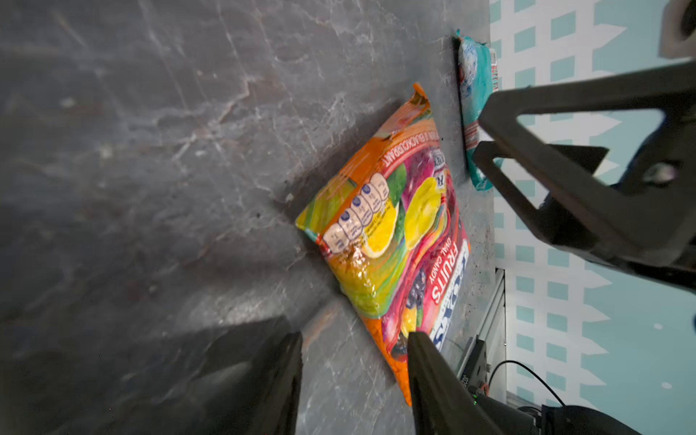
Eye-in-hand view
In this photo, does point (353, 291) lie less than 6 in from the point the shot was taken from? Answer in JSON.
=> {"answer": true}
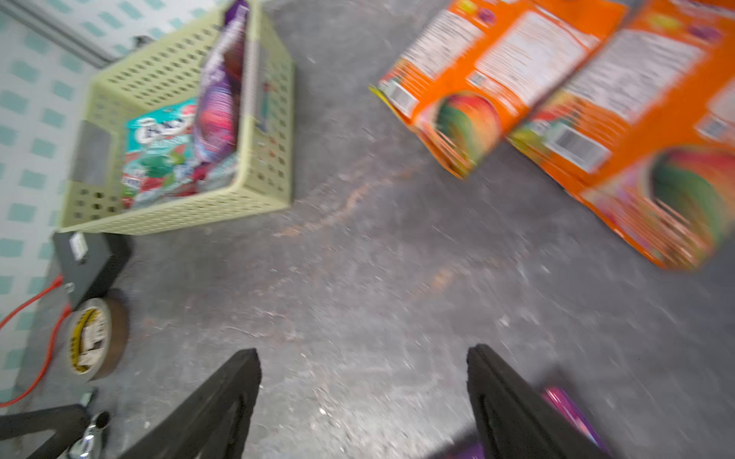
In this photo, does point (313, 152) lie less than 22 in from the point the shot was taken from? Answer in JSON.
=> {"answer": true}
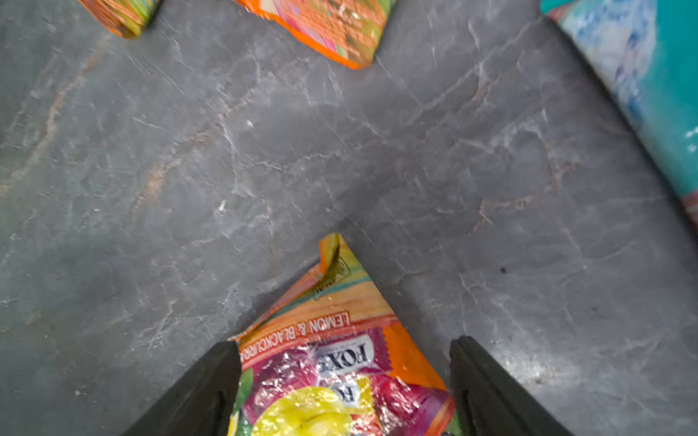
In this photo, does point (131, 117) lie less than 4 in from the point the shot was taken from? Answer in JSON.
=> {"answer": false}
